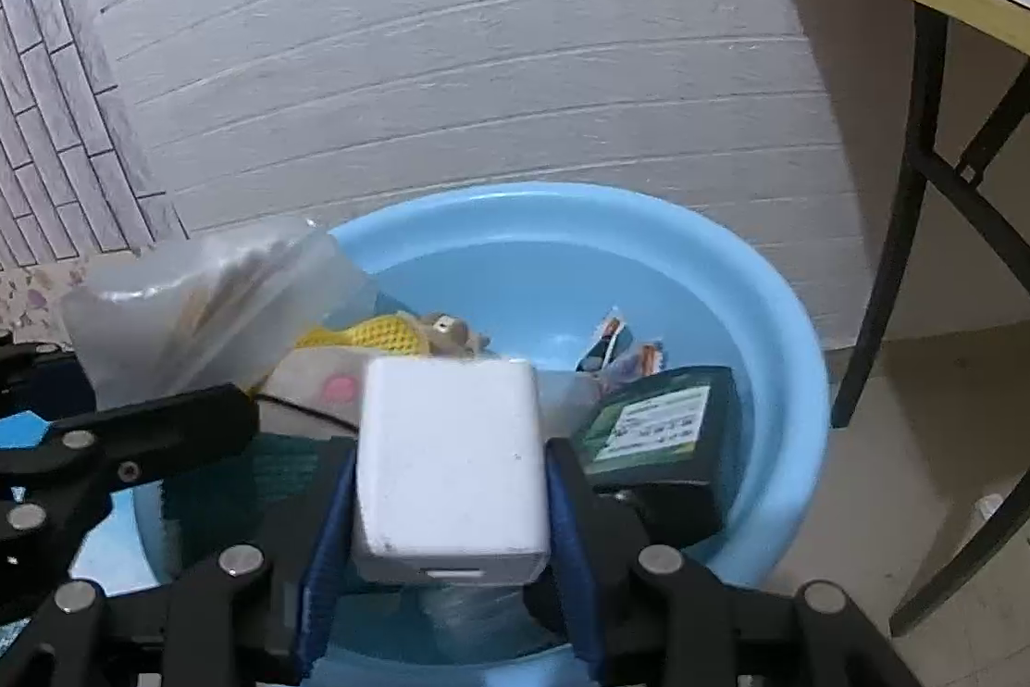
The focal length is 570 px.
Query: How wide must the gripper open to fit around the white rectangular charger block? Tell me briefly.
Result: Approximately 3.6 cm.
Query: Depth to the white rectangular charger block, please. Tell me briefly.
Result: Approximately 10.4 cm.
